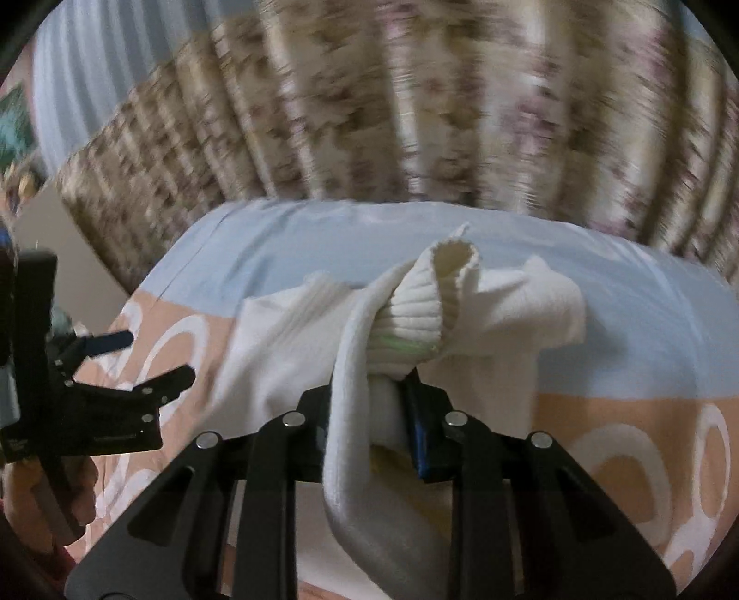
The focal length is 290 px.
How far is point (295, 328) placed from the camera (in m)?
0.25

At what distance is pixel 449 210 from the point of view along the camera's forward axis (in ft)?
1.19

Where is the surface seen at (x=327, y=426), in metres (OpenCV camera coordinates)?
(-0.012, 0.037, 0.075)

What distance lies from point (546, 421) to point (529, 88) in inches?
17.07

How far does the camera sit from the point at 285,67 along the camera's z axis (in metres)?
0.38

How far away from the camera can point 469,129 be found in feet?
1.55

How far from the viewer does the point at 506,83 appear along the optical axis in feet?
1.12

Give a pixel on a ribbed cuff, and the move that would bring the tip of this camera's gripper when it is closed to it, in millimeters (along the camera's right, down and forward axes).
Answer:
[429,305], offset (22, -33, -18)

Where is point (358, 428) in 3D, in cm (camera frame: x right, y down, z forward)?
(-0.3, 3.8, 7.4)

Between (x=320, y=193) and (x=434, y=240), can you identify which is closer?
(x=434, y=240)

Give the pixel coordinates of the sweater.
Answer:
[355,351]

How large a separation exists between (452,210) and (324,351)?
257 mm

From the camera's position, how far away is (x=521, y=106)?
1.079 feet

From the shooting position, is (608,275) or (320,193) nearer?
(608,275)

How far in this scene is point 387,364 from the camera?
4.22 inches

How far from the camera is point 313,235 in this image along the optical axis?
37.0cm

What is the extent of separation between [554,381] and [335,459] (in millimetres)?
210

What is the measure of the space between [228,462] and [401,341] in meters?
0.07

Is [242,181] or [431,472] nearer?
[431,472]
